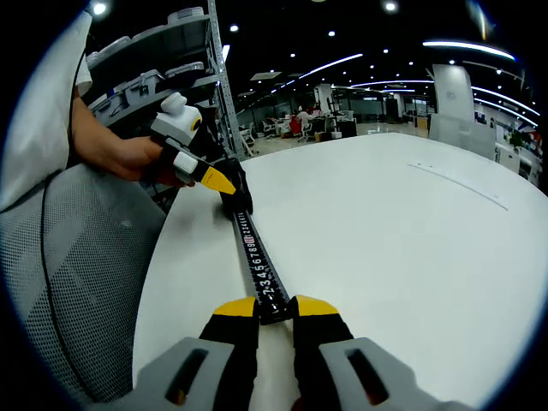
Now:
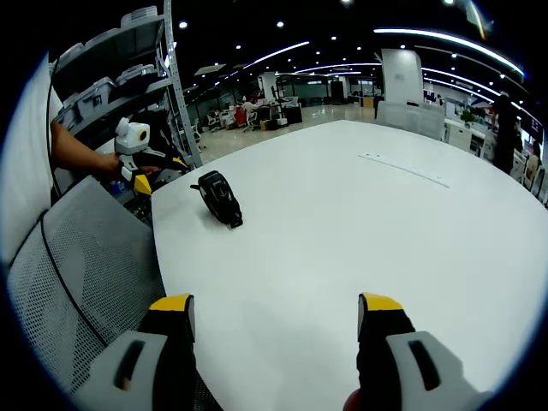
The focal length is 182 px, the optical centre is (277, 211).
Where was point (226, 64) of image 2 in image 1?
[282, 72]
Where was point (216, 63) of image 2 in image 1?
[271, 70]
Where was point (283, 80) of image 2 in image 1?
[340, 93]
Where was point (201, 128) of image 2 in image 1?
[256, 133]
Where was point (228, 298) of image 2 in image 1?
[199, 301]
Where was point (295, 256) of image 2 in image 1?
[301, 270]
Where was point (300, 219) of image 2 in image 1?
[323, 224]
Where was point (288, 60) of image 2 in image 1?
[344, 73]
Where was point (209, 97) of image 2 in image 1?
[265, 104]
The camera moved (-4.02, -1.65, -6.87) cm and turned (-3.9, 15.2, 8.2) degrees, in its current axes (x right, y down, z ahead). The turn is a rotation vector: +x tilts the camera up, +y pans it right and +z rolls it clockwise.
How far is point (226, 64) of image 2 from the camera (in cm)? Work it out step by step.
Match in image 1: (282, 72)
Lens distortion: too large to triangulate
Depth by eye ≈ 406.8 cm
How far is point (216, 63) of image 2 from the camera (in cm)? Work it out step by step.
Match in image 1: (271, 70)
Lens distortion: too large to triangulate
Depth by eye ≈ 374.1 cm
